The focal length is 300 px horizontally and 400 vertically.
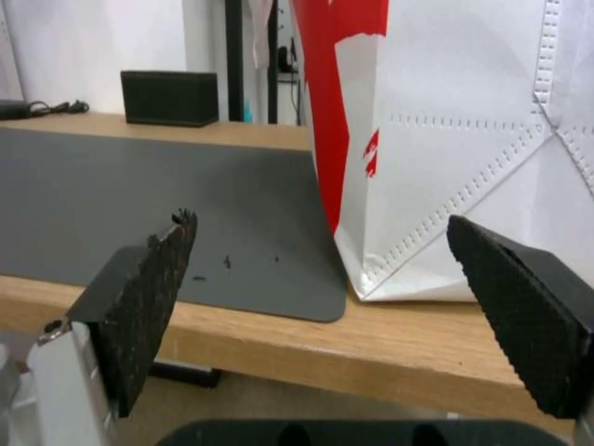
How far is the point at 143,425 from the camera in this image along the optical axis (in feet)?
3.42

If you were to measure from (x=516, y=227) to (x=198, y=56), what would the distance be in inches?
36.47

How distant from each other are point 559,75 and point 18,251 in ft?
1.70

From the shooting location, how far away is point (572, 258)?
23.5 centimetres

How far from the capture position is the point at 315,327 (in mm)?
253

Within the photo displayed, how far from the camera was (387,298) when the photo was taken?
267mm

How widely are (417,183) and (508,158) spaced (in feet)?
0.22

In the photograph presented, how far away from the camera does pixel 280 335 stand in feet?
0.80

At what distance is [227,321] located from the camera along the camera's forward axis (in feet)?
0.83

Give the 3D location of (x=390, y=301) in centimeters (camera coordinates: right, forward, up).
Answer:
(8.9, 28.0, -5.6)

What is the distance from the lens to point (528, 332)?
8.8 cm

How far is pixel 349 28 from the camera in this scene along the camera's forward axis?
221mm

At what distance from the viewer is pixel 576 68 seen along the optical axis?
19.8 centimetres

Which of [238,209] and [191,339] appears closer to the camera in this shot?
[191,339]

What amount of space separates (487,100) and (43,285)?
41.2cm

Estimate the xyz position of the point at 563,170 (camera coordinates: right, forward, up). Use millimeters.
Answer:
(200, 219, 29)

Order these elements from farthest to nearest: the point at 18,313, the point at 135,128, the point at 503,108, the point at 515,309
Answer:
1. the point at 135,128
2. the point at 18,313
3. the point at 503,108
4. the point at 515,309

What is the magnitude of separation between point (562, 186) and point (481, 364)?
11.8 centimetres

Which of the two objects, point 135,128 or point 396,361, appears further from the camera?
point 135,128

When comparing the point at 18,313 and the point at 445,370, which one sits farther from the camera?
the point at 18,313

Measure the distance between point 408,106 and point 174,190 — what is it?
37.0 centimetres

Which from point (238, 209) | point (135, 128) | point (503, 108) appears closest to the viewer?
point (503, 108)

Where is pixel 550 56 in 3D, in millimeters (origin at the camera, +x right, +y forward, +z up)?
(175, 201, 85)
